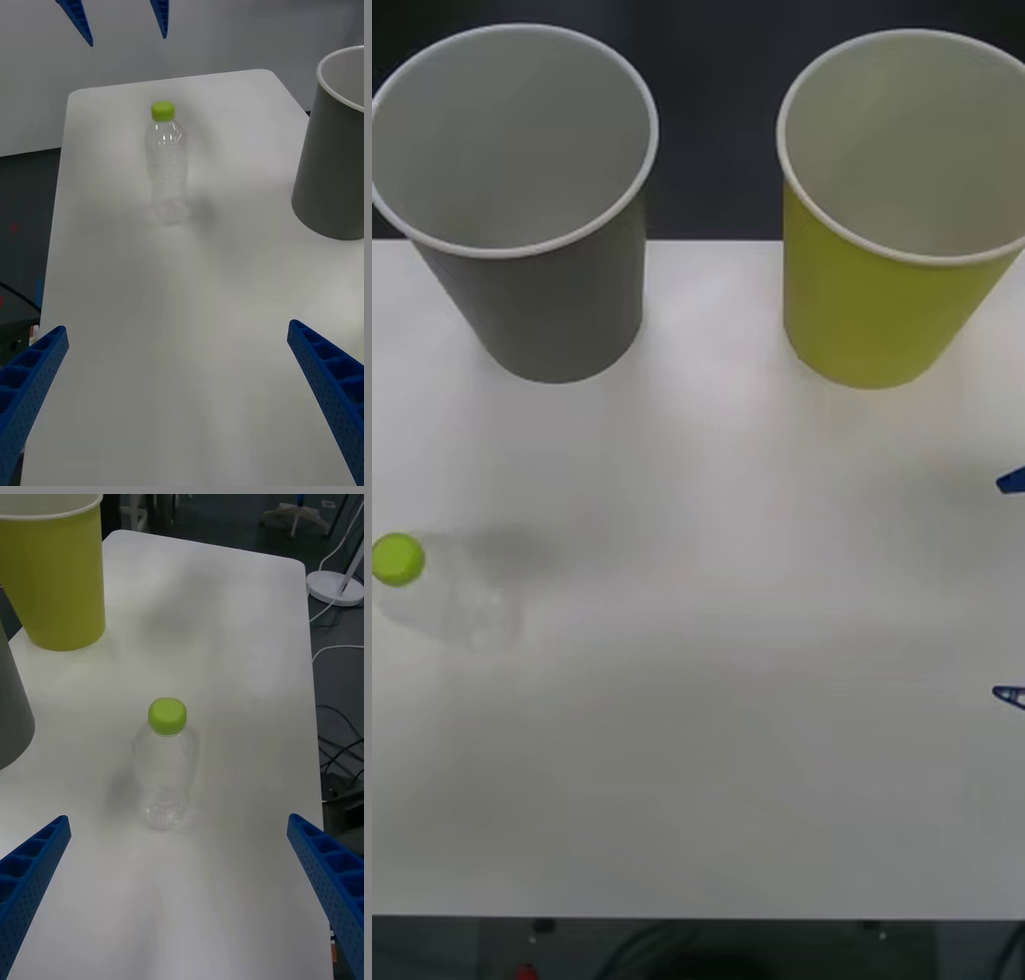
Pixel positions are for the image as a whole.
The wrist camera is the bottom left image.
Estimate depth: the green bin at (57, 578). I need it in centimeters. 46.2 cm
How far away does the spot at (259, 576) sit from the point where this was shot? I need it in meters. 0.817 m
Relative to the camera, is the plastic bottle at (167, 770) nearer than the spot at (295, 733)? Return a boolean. true
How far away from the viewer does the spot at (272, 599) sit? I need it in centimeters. 74.9 cm
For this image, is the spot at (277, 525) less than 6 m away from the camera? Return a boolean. true
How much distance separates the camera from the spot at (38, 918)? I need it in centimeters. 32.0 cm
